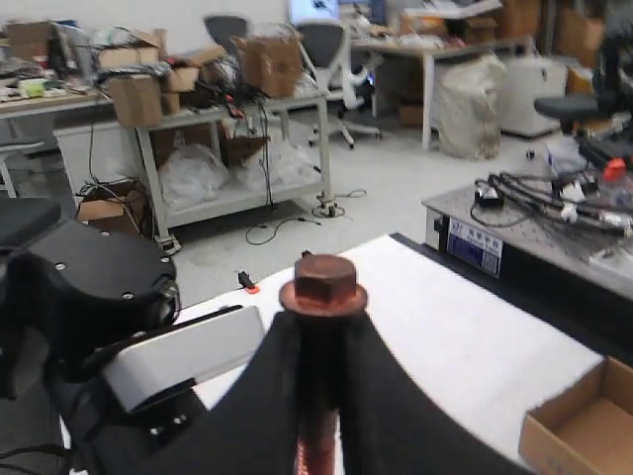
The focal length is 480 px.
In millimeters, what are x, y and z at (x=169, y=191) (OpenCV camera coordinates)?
(-895, -150, 2829)

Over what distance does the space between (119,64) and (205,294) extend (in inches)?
59.25

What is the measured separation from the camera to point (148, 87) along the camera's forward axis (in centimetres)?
233.0

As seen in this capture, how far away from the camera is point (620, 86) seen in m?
1.15

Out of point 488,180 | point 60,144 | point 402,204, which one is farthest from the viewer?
point 402,204

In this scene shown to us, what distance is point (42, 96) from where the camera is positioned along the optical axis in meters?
2.92

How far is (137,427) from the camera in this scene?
0.705 feet

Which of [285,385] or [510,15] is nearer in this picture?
[285,385]

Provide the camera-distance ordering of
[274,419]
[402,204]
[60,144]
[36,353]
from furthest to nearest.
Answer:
[402,204] > [60,144] > [36,353] > [274,419]

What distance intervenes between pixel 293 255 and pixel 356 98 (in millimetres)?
2222

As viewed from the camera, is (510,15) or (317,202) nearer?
(317,202)

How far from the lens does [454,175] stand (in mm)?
3562

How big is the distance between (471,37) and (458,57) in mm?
177

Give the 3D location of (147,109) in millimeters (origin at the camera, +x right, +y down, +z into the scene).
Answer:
(-849, -525, 2355)

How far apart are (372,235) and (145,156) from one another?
130.6 centimetres

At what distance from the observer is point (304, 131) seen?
4.21 metres

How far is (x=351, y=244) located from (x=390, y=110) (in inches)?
104.15

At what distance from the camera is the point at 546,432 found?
1.516 ft

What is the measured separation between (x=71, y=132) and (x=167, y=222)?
0.76 m

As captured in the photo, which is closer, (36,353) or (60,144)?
(36,353)

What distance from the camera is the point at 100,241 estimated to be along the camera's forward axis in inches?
9.35

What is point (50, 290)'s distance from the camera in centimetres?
21.3

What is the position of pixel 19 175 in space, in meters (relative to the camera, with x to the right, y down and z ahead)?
(-2.179, -0.298, 3.492)
